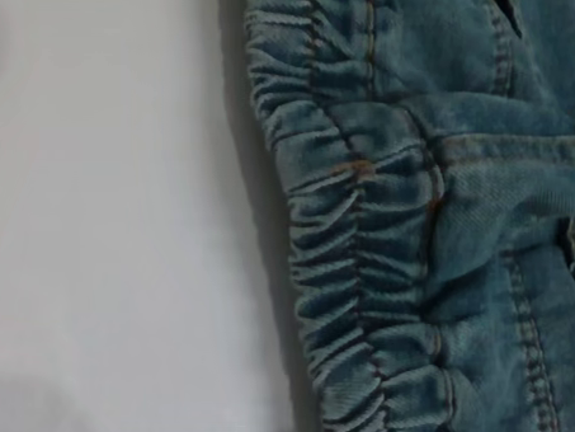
- Which is farther out, the point at [358, 225] or the point at [36, 76]?
- The point at [358, 225].
- what depth is the waist at [359, 289] at
Roughly is fine.
- Its depth is about 21 centimeters.
- Need depth of the point at [446, 85] from the camera. Roughly is fine.
- 25 centimeters from the camera.
- Find the depth of the point at [573, 69]. Roughly is fine.
- I'd estimate 32 centimeters.
- Checking: how far is the point at [215, 425] from my camera right now? Roughly is fine.
- It's about 19 centimeters away.
